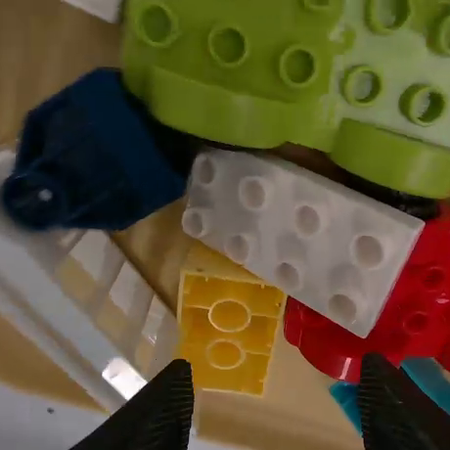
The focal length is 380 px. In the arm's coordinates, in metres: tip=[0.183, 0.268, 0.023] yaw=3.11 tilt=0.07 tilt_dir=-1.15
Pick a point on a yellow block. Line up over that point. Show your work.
Yellow block: at (228, 334)
Going straight down, the gripper lands at: (278, 315)
Offset right in the image ≈ -0.017 m
Offset up in the image ≈ -0.009 m
Image right, in the arm's axes = (cos(yaw), sin(yaw)) = (cos(3.11), sin(3.11)) = (-1.000, 0.032)
Image up, in the arm's axes = (-sin(yaw), cos(yaw)) = (-0.032, -1.000)
Move = offset right × image right + offset up × image up = -0.017 × (-1.000, 0.032) + (-0.009) × (-0.032, -1.000) = (0.017, 0.008) m
Target = tip + move = (0.183, 0.268) + (0.017, 0.008) = (0.200, 0.276) m
Distance to move = √(0.017² + 0.008²) = 0.019 m
Lined up to begin with (within 0.02 m)? 0.019 < 0.02, so yes
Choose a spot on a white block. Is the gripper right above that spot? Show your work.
White block: at (295, 230)
Going straight down, the gripper lands at: (278, 315)
Offset right in the image ≈ 0.005 m
Offset up in the image ≈ 0.031 m
Image right, in the arm's axes = (cos(yaw), sin(yaw)) = (cos(3.11), sin(3.11)) = (-1.000, 0.032)
Image up, in the arm's axes = (-sin(yaw), cos(yaw)) = (-0.032, -1.000)
Move = offset right × image right + offset up × image up = 0.005 × (-1.000, 0.032) + 0.031 × (-0.032, -1.000) = (-0.006, -0.031) m
Target = tip + move = (0.183, 0.268) + (-0.006, -0.031) = (0.177, 0.237) m
Distance to move = √((-0.006)² + (-0.031)²) = 0.032 m
Lined up (within 0.02 m)? 0.032 ≥ 0.02, so no
